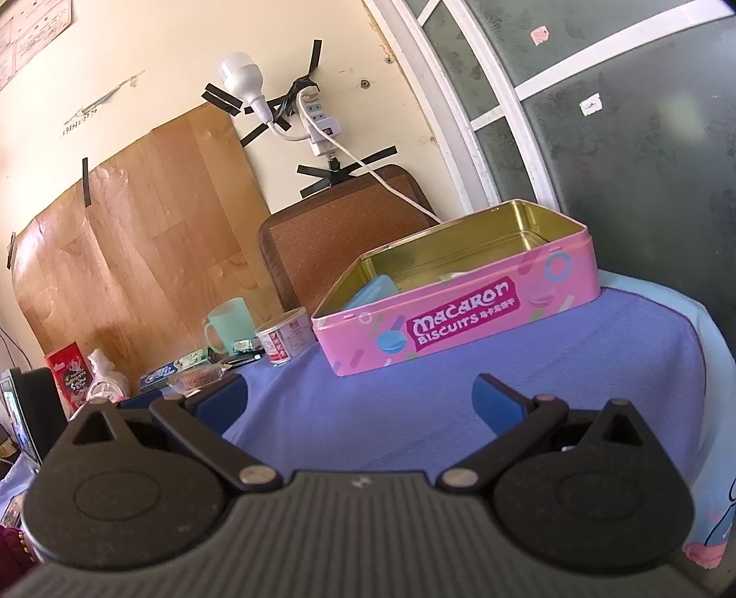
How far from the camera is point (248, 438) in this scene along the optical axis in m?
0.306

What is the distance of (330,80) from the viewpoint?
684 millimetres

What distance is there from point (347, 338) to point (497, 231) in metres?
0.374

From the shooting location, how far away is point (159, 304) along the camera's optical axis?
0.703m

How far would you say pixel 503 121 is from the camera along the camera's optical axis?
1.809 feet

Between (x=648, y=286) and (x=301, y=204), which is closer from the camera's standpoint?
(x=648, y=286)

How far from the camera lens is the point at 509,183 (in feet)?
2.108

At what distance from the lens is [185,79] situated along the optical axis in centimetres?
62.4

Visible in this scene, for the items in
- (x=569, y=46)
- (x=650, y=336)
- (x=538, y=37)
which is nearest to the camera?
(x=650, y=336)

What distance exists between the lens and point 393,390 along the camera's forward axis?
0.990ft

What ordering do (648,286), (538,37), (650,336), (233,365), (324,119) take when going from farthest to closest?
(324,119)
(233,365)
(538,37)
(648,286)
(650,336)

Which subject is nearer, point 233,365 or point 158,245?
point 233,365

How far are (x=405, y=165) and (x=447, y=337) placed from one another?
0.539 metres

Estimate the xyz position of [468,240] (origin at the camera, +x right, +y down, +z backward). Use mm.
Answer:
(196, -97, -585)

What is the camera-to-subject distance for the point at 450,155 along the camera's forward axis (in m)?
0.722

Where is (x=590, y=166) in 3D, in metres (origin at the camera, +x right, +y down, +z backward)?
(0.323, -0.179, -0.372)

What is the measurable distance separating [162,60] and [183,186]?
0.364 meters

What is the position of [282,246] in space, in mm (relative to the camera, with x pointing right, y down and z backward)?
(-157, -101, -700)

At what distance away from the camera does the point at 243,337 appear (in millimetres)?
651

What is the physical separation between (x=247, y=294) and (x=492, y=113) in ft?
2.098

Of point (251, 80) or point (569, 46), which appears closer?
point (569, 46)

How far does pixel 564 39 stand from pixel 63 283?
1118 millimetres

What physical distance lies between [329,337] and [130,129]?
730 mm
